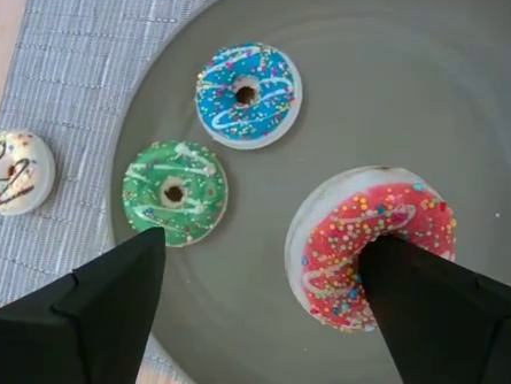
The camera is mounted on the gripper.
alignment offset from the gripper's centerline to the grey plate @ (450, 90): right by 8 cm; up by 4 cm
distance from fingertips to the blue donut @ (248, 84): 9 cm
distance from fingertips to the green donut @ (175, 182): 7 cm
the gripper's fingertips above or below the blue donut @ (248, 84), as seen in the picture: below
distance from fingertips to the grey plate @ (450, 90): 11 cm
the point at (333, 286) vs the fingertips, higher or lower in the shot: lower
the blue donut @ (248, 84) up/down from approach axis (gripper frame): up by 4 cm
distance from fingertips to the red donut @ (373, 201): 3 cm
